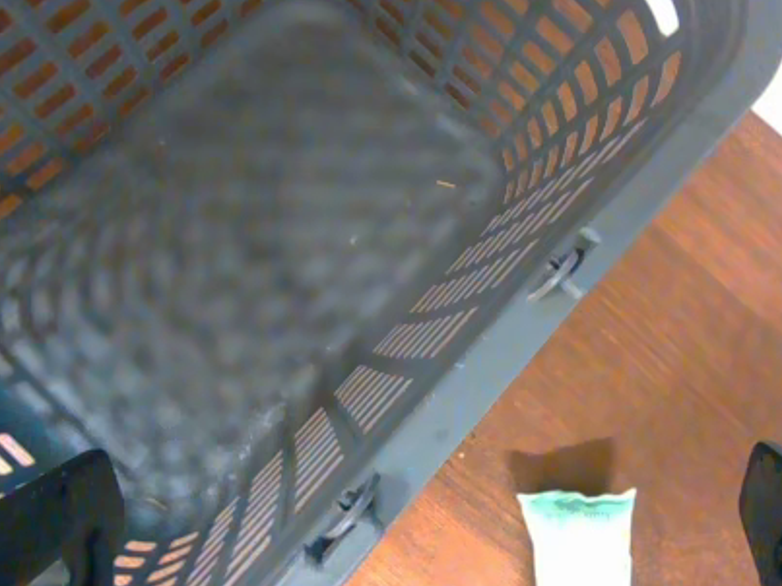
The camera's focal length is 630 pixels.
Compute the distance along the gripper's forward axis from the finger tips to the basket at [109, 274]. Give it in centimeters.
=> Still 30.4 cm.
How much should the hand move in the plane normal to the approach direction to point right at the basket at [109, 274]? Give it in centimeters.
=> Shift 22.2 cm to the left and 12.2 cm down.
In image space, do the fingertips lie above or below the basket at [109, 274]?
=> In the shot, the fingertips are below the basket at [109, 274].
